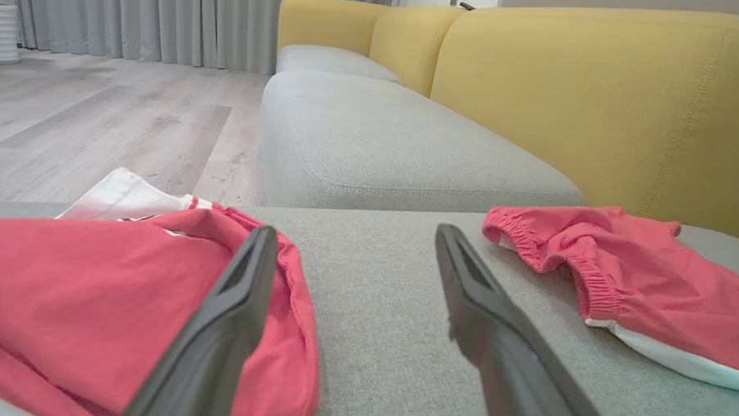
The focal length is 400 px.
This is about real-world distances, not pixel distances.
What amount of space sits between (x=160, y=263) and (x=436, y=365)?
16.7cm

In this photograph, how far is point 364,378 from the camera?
22.3cm

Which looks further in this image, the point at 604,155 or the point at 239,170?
the point at 239,170

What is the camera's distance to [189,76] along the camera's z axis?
2859mm

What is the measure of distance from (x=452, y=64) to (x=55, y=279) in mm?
1497

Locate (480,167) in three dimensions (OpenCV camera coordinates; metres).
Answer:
(0.198, -0.072, 0.720)

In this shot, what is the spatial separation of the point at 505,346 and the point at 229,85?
9.816 feet

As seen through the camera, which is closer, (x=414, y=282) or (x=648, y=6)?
(x=414, y=282)

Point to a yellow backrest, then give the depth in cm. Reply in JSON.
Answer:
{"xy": [613, 99], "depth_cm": 77.7}

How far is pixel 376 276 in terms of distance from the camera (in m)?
0.31

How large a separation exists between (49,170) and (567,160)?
147.5cm

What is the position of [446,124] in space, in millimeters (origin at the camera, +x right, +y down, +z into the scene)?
(179, -194, 931)

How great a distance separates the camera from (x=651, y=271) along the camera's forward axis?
318 millimetres

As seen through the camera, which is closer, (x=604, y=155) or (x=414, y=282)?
(x=414, y=282)

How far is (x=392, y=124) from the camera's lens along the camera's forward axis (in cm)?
84.7

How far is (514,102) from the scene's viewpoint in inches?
42.75

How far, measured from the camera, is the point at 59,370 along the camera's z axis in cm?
16.1

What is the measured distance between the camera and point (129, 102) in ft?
6.64
